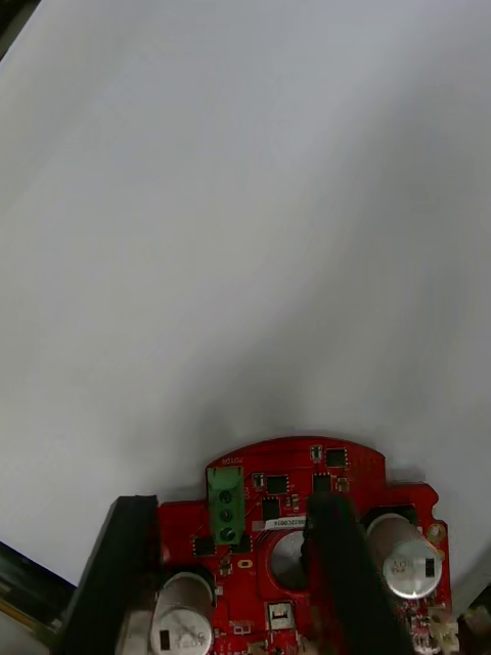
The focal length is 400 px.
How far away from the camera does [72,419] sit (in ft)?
0.382

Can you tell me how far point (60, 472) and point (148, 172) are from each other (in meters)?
0.090

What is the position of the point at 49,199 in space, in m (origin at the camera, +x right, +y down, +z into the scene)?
(-0.051, -0.032, 0.109)

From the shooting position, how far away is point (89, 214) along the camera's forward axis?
0.360 ft

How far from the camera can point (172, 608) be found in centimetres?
10.3

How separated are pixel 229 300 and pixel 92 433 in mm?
56

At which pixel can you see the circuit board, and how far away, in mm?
(296, 467), 119 mm

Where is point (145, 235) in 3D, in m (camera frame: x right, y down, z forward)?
(-0.025, -0.023, 0.111)

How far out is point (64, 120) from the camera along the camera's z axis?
10.6 centimetres

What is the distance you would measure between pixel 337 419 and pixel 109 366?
0.225 ft

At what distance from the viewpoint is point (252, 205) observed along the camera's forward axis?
11.2cm

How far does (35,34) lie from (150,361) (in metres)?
0.092

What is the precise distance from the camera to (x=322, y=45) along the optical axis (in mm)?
107

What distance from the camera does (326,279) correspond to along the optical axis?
0.378ft

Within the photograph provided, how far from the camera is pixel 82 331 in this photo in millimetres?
113
